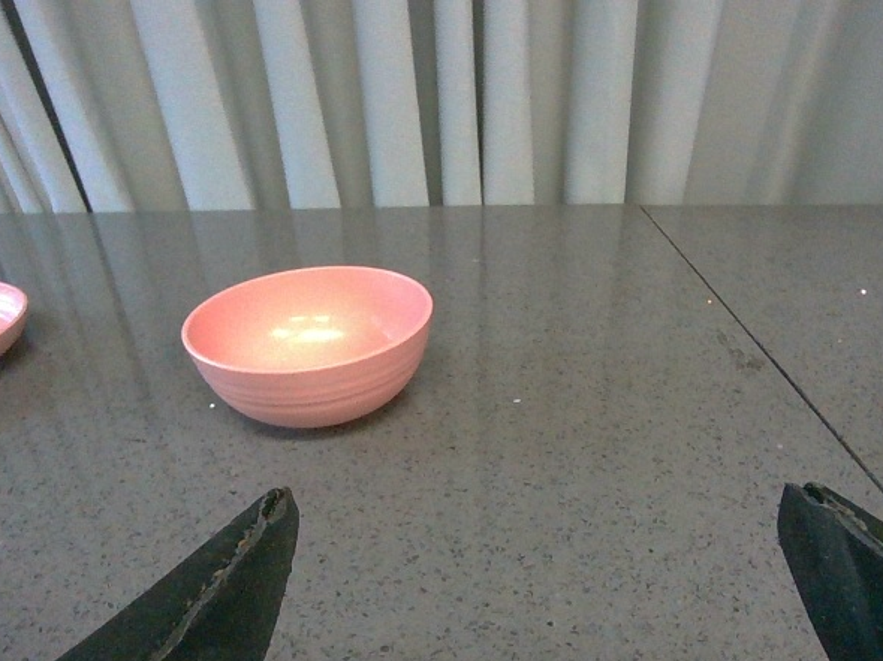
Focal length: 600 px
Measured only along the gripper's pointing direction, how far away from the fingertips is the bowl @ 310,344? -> The bowl @ 310,344: 27 cm.
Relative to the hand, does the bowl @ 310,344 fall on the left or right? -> Easy: left.
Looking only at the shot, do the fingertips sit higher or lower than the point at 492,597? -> The fingertips are higher in the shot.
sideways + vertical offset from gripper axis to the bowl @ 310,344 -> Move 11 cm to the left and 11 cm down.
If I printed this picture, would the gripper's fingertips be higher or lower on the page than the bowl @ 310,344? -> In the picture, the gripper's fingertips appear lower than the bowl @ 310,344.
